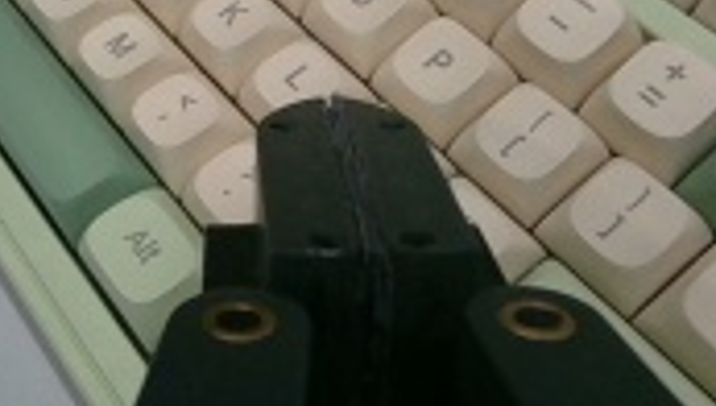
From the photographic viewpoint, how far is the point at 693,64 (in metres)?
0.137

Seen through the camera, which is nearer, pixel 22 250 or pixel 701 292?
pixel 701 292

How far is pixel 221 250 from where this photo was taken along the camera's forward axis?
82mm

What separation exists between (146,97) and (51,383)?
54 millimetres

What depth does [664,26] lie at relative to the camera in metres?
0.148

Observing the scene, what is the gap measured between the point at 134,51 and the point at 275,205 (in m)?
0.082

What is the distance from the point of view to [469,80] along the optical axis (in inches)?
5.61

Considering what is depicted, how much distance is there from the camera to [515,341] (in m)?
0.067

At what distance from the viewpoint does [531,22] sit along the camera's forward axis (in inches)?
5.68

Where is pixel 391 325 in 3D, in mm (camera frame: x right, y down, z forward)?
(2, 10, 76)

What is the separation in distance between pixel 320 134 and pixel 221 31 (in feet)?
0.206

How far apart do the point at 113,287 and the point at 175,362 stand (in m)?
0.076

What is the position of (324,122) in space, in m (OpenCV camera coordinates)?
(-0.004, -0.009, 0.102)

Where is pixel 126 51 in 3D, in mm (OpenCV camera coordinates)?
(-41, -27, 154)

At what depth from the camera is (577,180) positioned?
136 millimetres

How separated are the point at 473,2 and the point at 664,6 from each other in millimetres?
30

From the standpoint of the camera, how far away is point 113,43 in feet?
0.511

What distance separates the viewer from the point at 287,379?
0.064 meters

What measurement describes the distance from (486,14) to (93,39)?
0.225ft
